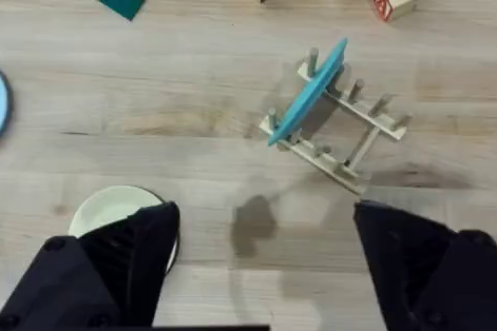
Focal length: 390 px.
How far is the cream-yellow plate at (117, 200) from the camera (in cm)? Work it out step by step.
Real size ≈ 8.4 cm
Edges: (72, 220), (145, 191)
Size in pixels = √((145 − 72)² + (220 − 191)²) = 79 px
Depth = focal length × real size / size in pixels = 390 × 8.4 / 79 = 41.5 cm
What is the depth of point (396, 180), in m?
0.400
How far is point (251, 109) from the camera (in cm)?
41.3
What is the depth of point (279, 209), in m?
0.403
